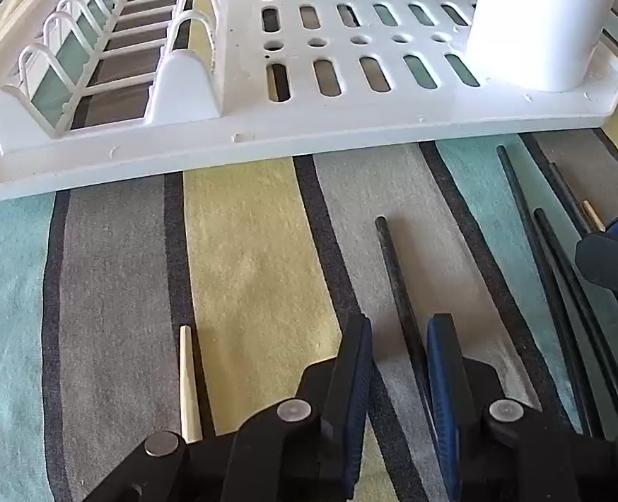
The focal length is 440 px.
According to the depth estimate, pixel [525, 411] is 0.073 m from the camera.
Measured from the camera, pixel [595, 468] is 0.057 m away.
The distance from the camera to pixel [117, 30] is 0.223 m.
